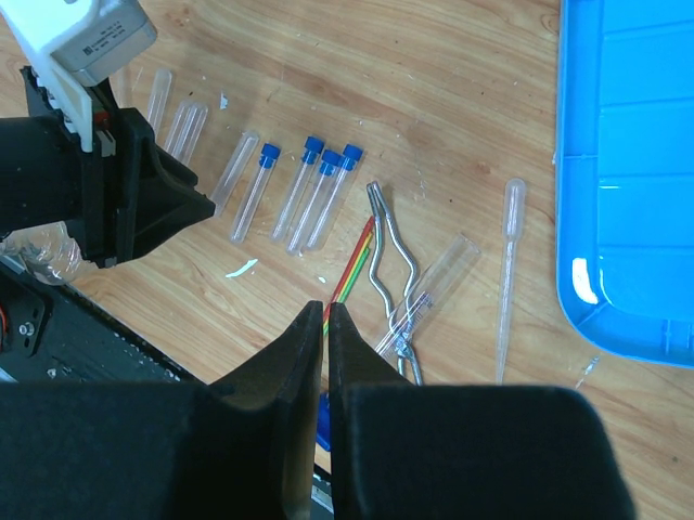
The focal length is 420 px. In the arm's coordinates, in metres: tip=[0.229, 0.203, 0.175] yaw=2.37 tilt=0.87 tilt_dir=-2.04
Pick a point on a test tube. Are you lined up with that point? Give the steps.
Test tube: at (271, 152)
Where the gripper would land if lowered vertically: (408, 274)
Gap right in the picture ~ -0.105 m
Gap up in the picture ~ 0.091 m
Picture right, in the arm's axes = (cos(yaw), sin(yaw)) = (cos(2.37), sin(2.37)) = (-0.717, 0.697)
Picture up, in the arm's axes = (-sin(yaw), cos(yaw)) = (-0.697, -0.717)
Move = gap right * picture right + gap up * picture up = -0.105 * (-0.717, 0.697) + 0.091 * (-0.697, -0.717) = (0.012, -0.138) m
Goal = tip + move = (0.229, 0.203) + (0.012, -0.138) = (0.241, 0.065) m
Distance to move = sqrt(0.012**2 + (-0.138)**2) = 0.139 m
Lined up (within 0.02 m)? 0.139 >= 0.02, so no
